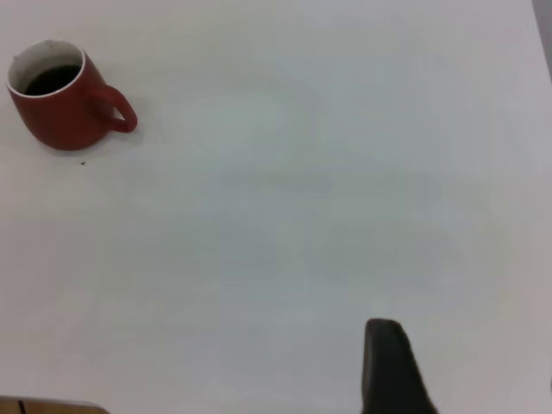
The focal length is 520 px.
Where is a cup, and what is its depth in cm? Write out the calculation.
Pixel: (61, 102)
Endpoints: (31, 131), (99, 71)
Apparent span = √((99 - 31)² + (131 - 71)²) = 91 px
Real span ≈ 9.7 cm
Distance = focal length · real span / apparent span = 520 · 9.7 / 91 = 55.4 cm
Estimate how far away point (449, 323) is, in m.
0.48
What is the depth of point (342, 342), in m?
0.47
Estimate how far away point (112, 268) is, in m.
0.51
